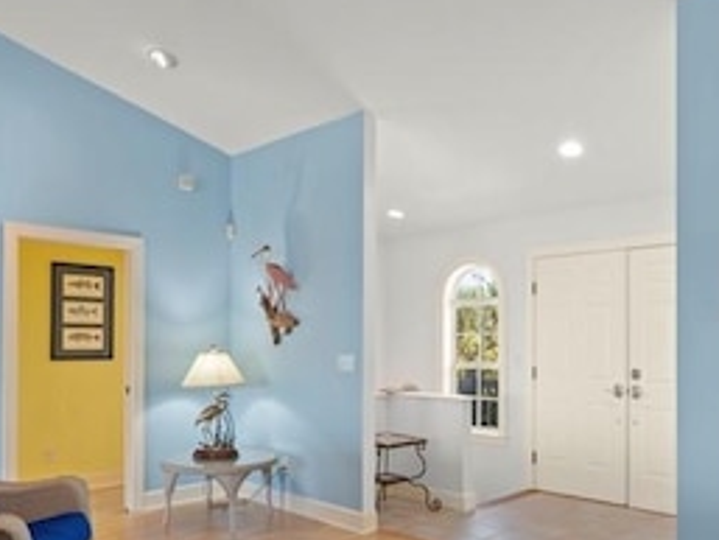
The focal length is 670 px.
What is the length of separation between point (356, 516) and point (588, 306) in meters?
2.59

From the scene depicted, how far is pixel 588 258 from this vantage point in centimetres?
550

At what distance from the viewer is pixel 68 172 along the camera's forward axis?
469 centimetres

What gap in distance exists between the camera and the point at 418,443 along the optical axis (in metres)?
4.96

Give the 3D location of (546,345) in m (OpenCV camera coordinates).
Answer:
(1.61, 0.69, 5.71)

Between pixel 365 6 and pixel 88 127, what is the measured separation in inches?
92.5

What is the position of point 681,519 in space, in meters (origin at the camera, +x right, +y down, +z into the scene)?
(1.39, 1.09, 2.79)

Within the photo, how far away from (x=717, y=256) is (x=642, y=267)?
2.49m

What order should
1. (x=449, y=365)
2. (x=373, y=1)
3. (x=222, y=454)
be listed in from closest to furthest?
(x=373, y=1)
(x=222, y=454)
(x=449, y=365)

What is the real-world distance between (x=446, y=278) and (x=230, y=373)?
259 cm

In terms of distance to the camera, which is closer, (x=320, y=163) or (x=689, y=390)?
(x=689, y=390)

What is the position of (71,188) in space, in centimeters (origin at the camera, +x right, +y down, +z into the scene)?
(-197, -52, 470)

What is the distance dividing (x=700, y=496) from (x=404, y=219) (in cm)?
411

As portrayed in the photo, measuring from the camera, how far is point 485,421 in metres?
6.17

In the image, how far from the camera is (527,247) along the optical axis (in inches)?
232

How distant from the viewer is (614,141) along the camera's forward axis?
14.5 ft

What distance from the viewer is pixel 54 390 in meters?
5.56

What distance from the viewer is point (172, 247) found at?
5.17 metres

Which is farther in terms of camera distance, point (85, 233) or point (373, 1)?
point (85, 233)

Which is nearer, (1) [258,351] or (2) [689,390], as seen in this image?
(2) [689,390]

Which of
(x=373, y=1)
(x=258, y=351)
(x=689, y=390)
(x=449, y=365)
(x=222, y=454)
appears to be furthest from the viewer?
(x=449, y=365)

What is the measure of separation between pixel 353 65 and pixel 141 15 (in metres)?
1.21

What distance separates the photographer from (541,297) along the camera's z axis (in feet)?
19.0
